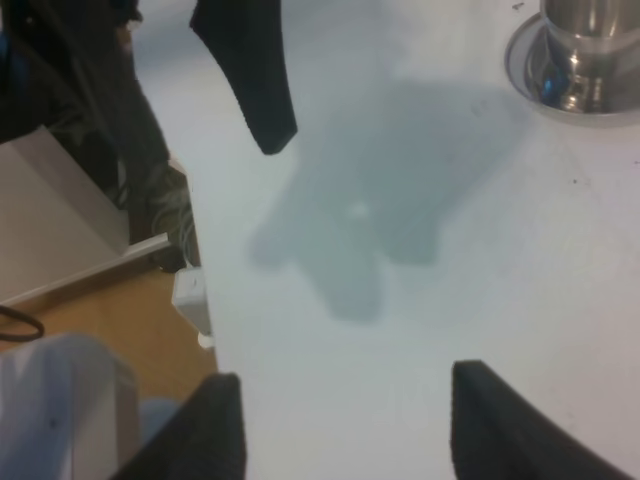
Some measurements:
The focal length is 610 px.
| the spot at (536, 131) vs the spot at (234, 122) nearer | The spot at (536, 131). |
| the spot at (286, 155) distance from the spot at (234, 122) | 2.2 in. |
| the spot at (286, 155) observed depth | 14.6 in. |
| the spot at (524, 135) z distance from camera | 12.8 in. |
